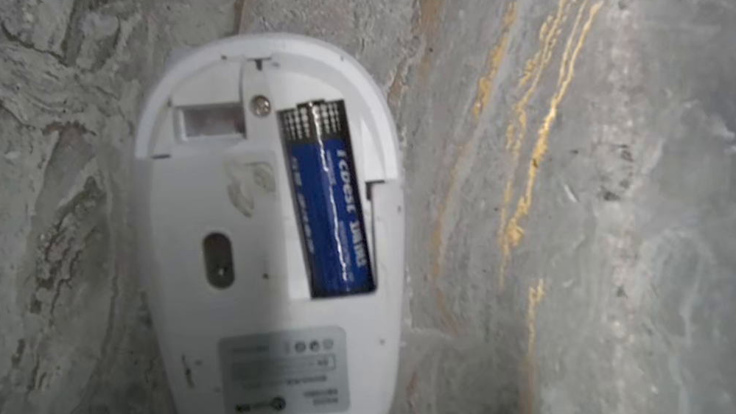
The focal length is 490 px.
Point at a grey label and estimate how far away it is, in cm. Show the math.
Position in the image: (284, 373)
Edge pixels: (221, 382), (347, 368)
Apparent size = sqrt((347 - 221)**2 + (382 - 368)**2) = 127 px
Physical size ~ 2.9 cm
Distance from the camera = focal length * physical size / apparent size = 490 * 2.9 / 127 = 11.2 cm
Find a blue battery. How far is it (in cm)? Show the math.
Position in the image: (328, 200)
Edge pixels: (310, 101), (343, 296)
Apparent size = sqrt((343 - 310)**2 + (296 - 101)**2) = 198 px
Physical size ~ 4.1 cm
Distance from the camera = focal length * physical size / apparent size = 490 * 4.1 / 198 = 10.1 cm
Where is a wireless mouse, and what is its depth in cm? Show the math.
Position in the image: (261, 291)
Edge pixels: (143, 264), (403, 241)
Apparent size = sqrt((403 - 143)**2 + (264 - 241)**2) = 261 px
Physical size ~ 5.8 cm
Distance from the camera = focal length * physical size / apparent size = 490 * 5.8 / 261 = 10.9 cm
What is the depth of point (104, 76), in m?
0.14
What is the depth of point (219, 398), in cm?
11.3
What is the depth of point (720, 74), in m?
0.12
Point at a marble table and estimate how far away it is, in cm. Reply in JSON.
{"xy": [661, 162], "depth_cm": 12.6}
